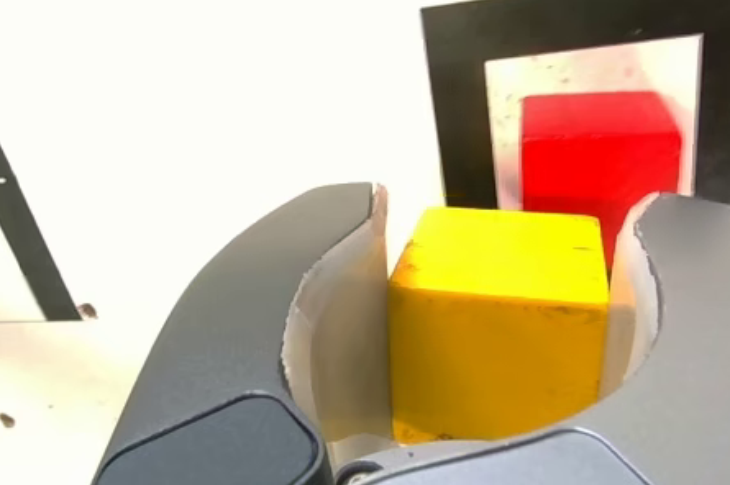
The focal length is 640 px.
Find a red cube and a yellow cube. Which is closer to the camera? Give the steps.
Red cube: at (601, 151), depth ≈ 16.2 cm
Yellow cube: at (538, 359), depth ≈ 11.4 cm
Comparison: 11.4 < 16.2
Closer: yellow cube
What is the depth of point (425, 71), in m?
0.203
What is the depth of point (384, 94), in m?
0.209
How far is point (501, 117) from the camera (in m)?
0.205
